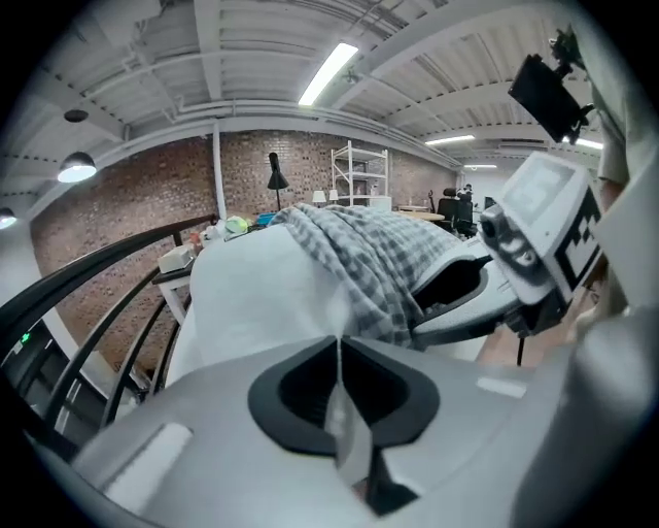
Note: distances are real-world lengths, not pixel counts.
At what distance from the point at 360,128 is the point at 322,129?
3.117ft

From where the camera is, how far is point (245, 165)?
87.49 inches

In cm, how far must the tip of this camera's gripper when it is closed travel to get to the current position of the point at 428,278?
11.4

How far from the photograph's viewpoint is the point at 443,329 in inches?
4.35

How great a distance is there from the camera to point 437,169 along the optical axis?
4509 mm

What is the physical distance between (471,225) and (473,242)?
3.71 m

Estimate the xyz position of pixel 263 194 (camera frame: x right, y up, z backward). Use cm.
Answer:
(-125.7, 118.4, -251.6)

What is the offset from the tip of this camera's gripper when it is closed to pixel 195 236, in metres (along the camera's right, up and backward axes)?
(-0.881, 0.206, -0.677)

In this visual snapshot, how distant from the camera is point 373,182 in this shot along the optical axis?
11.338 ft

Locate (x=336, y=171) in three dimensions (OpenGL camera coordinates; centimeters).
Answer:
(5.2, 185.3, -298.2)

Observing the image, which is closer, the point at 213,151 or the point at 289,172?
the point at 213,151

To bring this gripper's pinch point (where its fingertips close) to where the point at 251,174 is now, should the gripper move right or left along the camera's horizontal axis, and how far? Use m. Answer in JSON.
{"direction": "left", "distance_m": 1.428}

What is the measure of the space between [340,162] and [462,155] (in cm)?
451.0

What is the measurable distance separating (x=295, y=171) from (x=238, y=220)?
8.037 ft

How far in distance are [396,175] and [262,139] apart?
338.2cm

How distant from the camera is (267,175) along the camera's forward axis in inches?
96.40

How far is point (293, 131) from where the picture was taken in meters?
2.38

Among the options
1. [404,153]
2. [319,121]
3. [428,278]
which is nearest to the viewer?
[428,278]

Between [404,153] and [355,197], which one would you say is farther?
[404,153]

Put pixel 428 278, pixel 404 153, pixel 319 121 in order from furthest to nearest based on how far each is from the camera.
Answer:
pixel 404 153 → pixel 319 121 → pixel 428 278

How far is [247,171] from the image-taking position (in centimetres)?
227.1

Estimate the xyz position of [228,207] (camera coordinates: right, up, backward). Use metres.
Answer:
(-1.813, 0.911, -2.304)

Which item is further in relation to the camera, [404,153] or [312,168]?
[404,153]

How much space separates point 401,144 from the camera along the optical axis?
3.48 m

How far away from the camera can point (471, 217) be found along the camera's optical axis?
8.486 ft

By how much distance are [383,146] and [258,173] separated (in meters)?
3.05
